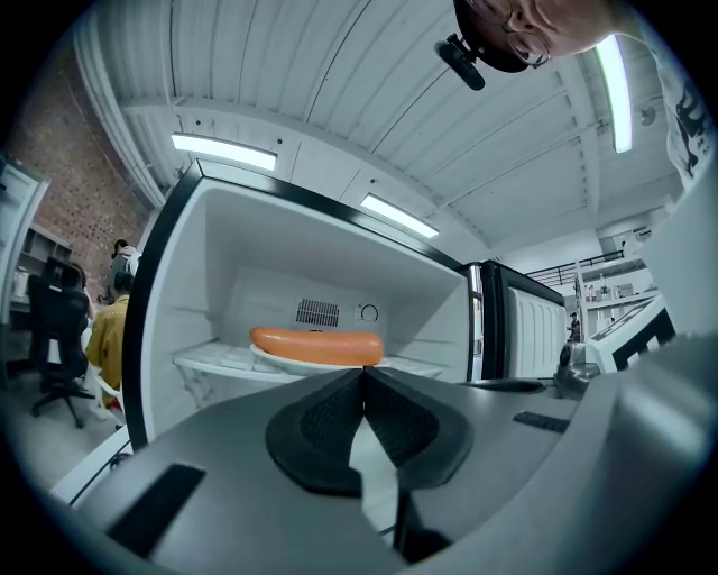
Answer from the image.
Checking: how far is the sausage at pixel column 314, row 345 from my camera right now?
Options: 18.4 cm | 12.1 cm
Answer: 18.4 cm
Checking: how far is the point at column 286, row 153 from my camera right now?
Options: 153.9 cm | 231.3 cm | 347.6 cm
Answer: 153.9 cm
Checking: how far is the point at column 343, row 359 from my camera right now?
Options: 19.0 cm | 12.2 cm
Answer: 19.0 cm
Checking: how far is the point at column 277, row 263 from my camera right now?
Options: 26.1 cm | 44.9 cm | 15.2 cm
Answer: 26.1 cm
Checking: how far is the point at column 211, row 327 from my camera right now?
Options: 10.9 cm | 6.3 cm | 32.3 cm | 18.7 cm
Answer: 18.7 cm
